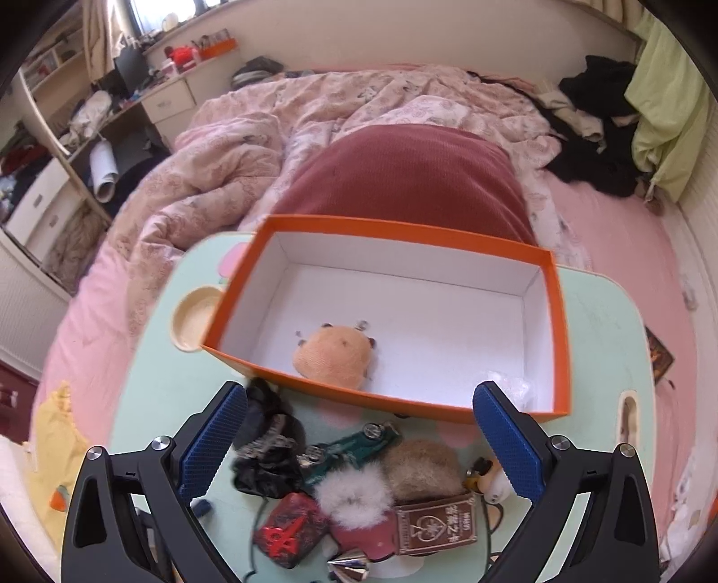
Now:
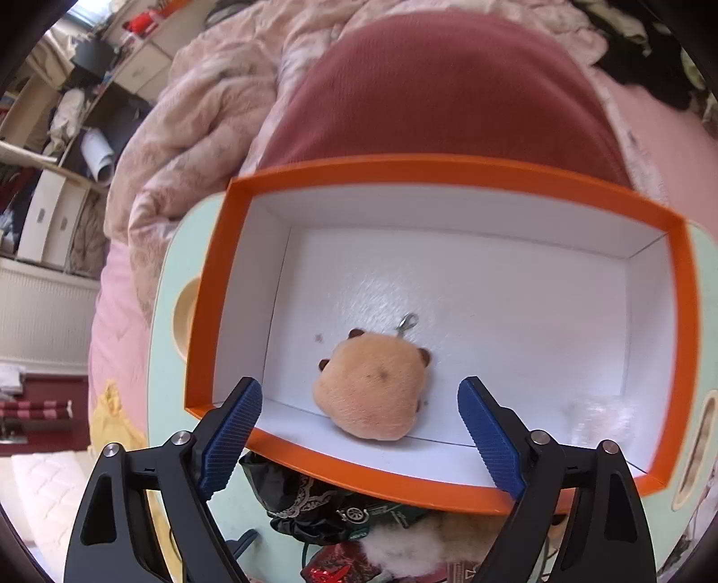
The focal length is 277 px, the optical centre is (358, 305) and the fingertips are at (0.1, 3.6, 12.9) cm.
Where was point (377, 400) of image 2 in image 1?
[338, 355]
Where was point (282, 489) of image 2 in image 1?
[257, 425]
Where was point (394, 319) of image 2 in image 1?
[352, 322]
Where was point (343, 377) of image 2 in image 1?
[317, 342]
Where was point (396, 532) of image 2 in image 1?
[347, 474]
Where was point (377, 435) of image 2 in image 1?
[337, 382]
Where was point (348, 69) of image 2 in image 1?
[345, 162]
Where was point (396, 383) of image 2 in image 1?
[352, 348]
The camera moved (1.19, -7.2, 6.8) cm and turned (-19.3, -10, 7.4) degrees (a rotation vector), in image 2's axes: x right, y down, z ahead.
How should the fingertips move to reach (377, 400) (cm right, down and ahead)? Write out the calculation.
Same point in image 1: (338, 355)
Lens distortion: small
Corrected for the turn = (338, 355) rotated by (19.3, 10, -7.4) degrees = (387, 260)
Disparity in y = 260 − 400 = -140 px
Pixels from centre = 260 − 305 = -45 px
Depth = (focal length × move down − pixels from centre × move ahead) ÷ disparity = (277 × (-7.2) − (-45) × 6.8) ÷ (-140) = (-1994.4 − (-306)) ÷ (-140) = -1688.4 ÷ (-140) = 12.1 cm
Right of the camera ≈ 0.9 cm
Down from the camera ≈ 4.3 cm
Offset = (right, down, depth) − fingertips = (0.9, 4.3, 12.1) − (0.1, 3.6, 12.9) = (0.8, 0.7, -0.8) cm
Between the fingers? yes
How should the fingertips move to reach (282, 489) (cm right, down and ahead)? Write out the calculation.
Same point in image 1: (257, 425)
Lens distortion: too large to triangulate
Depth ≈ 11.4 cm
Right of the camera ≈ -3.9 cm
Down from the camera ≈ 9.4 cm
Offset = (right, down, depth) − fingertips = (-3.9, 9.4, 11.4) − (0.1, 3.6, 12.9) = (-4.0, 5.8, -1.5) cm
Between the fingers? no
